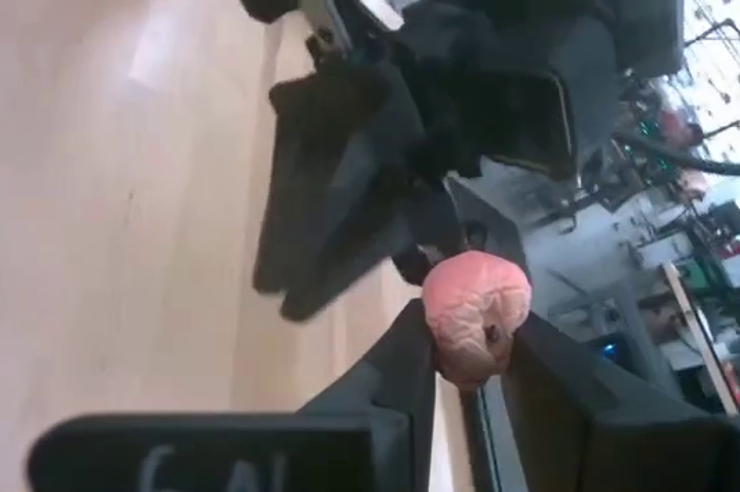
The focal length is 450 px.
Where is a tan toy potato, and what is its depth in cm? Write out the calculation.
Position in the image: (477, 289)
Opposite edges: (444, 375), (492, 256)
Size in pixels = √((492 - 444)² + (375 - 256)²) = 128 px
Physical size ≈ 2.8 cm
Distance = focal length × physical size / size in pixels = 450 × 2.8 / 128 = 9.8 cm
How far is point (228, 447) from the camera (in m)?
0.035
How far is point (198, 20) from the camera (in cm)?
35.7
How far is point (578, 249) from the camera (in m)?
3.657
